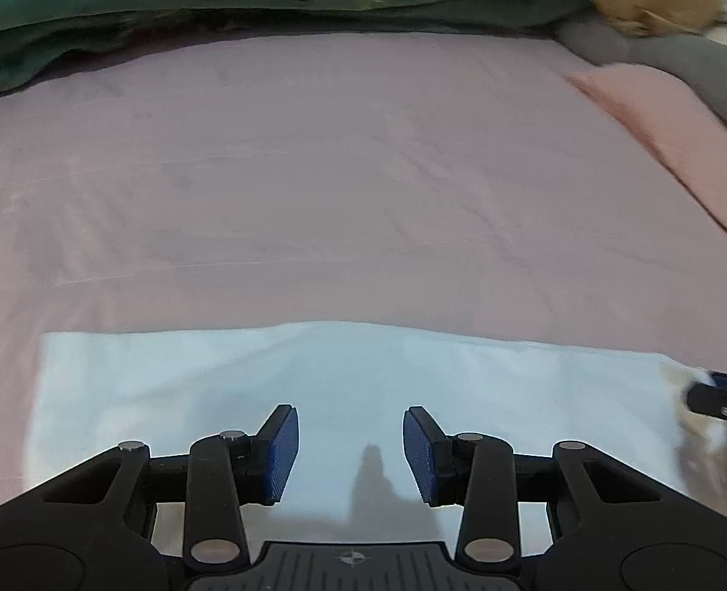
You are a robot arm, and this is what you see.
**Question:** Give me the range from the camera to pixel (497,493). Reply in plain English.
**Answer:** From the viewpoint of this photo, pixel (497,493) is 7.7 centimetres away.

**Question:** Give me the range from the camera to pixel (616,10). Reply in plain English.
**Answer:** From the viewpoint of this photo, pixel (616,10) is 63.8 centimetres away.

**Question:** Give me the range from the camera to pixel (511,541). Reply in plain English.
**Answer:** From the viewpoint of this photo, pixel (511,541) is 6.2 centimetres away.

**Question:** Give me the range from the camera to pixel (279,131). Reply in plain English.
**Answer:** From the viewpoint of this photo, pixel (279,131) is 40.1 centimetres away.

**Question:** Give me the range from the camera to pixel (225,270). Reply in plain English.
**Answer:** From the viewpoint of this photo, pixel (225,270) is 28.5 centimetres away.

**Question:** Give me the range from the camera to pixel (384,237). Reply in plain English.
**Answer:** From the viewpoint of this photo, pixel (384,237) is 32.6 centimetres away.

